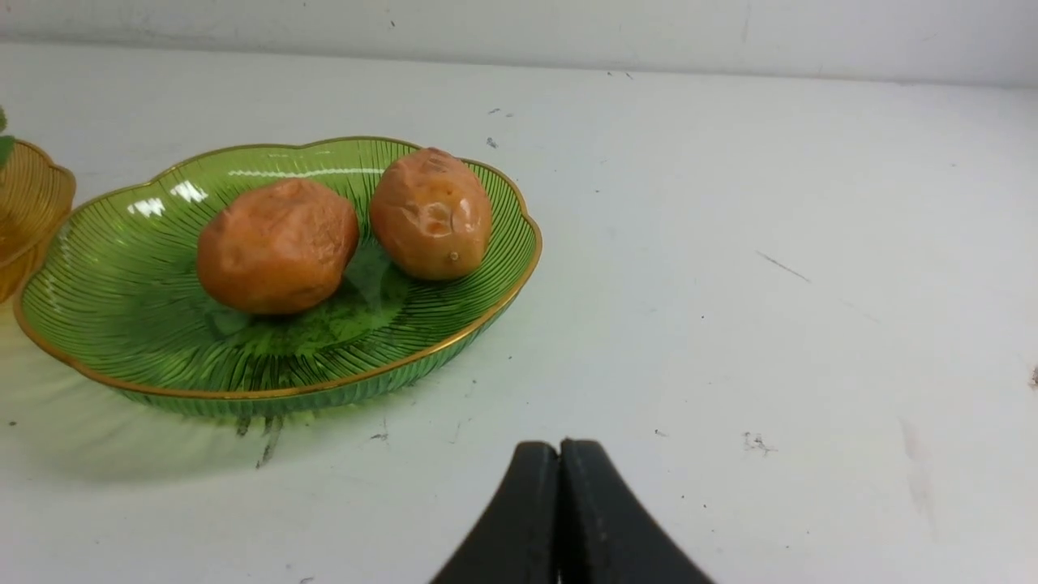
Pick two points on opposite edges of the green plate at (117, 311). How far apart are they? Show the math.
Physical size ≈ 23.2 cm
Edges: (15, 298), (538, 259)
Size in the image = √((538 - 15)² + (298 - 259)²) = 524 px
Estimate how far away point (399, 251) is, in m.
0.371
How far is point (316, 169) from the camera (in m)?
0.459
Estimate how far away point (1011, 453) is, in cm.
31.6
